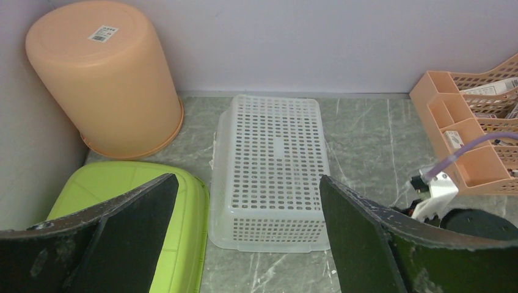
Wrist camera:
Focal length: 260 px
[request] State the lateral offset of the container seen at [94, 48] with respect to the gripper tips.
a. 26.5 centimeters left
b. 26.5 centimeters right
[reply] a
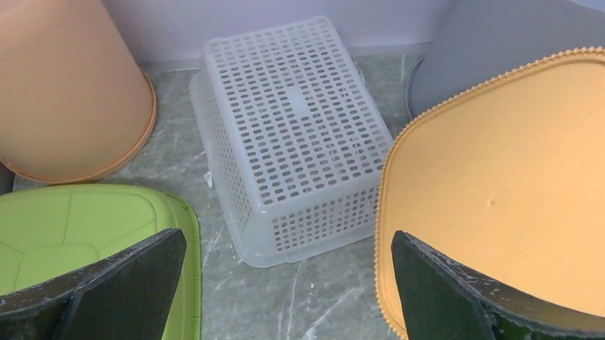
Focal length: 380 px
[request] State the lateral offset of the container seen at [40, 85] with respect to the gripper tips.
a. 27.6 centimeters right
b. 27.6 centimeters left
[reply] b
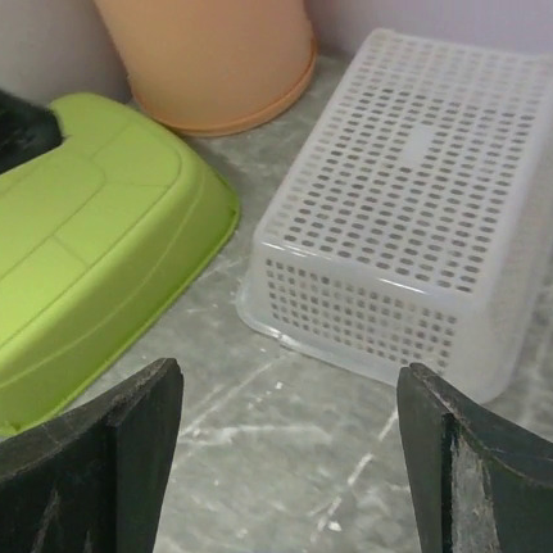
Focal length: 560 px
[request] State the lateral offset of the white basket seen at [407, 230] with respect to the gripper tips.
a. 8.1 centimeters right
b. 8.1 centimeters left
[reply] a
